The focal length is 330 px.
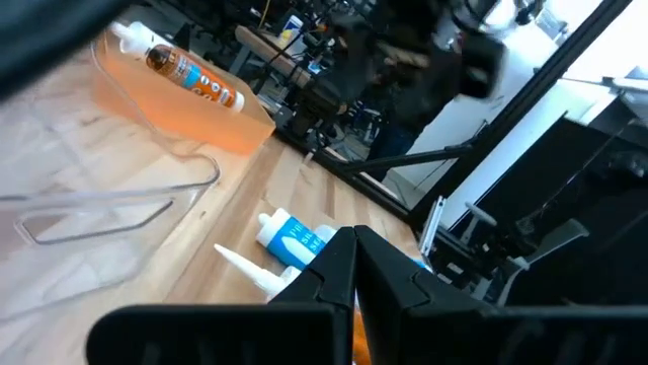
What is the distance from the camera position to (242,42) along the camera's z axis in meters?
1.72

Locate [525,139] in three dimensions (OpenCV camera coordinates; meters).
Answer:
(1.459, -0.341, 2.380)

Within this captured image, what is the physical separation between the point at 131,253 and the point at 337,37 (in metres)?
0.29

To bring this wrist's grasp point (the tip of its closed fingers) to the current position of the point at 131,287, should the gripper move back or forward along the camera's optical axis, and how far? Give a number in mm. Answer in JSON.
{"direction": "forward", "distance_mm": 136}

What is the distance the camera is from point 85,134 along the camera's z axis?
0.35 meters

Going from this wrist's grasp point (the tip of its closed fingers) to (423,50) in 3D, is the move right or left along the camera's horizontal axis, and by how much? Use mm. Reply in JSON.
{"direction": "right", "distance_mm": 88}

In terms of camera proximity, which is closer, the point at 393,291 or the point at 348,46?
the point at 393,291

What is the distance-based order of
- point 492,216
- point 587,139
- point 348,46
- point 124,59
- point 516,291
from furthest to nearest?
point 492,216 > point 516,291 > point 587,139 > point 124,59 > point 348,46

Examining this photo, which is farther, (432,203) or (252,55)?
(252,55)

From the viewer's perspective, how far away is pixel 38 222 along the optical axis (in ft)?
0.79

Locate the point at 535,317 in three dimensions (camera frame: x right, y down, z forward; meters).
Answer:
(0.022, 0.014, 0.034)

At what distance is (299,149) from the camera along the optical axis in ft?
2.47

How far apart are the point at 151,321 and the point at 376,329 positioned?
2.18 inches

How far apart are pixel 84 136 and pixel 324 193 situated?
0.40m

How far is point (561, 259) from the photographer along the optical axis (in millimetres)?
1699

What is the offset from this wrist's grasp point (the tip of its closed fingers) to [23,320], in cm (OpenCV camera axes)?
(-18.6, 5.9, 8.0)

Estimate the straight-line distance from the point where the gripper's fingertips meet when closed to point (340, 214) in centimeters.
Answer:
50.4

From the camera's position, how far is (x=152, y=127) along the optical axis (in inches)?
17.57

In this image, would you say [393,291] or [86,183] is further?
[86,183]

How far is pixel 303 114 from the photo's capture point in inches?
29.08

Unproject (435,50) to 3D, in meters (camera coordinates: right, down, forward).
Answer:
(0.105, -0.130, 0.313)

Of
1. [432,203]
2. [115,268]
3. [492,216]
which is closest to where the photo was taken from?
[115,268]

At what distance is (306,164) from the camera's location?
71.0 centimetres

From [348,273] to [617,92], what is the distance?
3.10 meters

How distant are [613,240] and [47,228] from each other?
2.03 m

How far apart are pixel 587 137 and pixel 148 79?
1.89m

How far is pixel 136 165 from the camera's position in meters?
0.36
